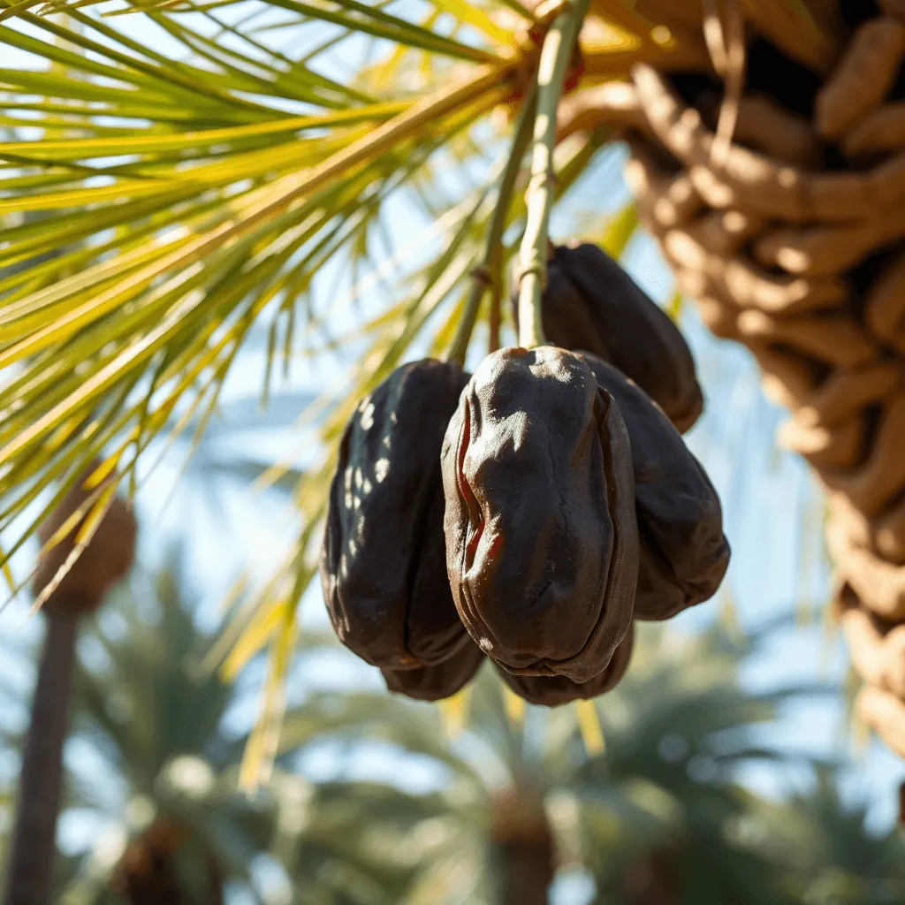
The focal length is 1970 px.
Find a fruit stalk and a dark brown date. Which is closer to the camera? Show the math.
Fruit stalk: pixel (496, 236), depth ≈ 30.2 cm
Dark brown date: pixel (539, 514), depth ≈ 24.3 cm
Compare the depths: 24.3 < 30.2
Closer: dark brown date
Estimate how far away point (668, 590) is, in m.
0.28
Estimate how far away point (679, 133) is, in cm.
36.8
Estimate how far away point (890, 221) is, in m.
0.35
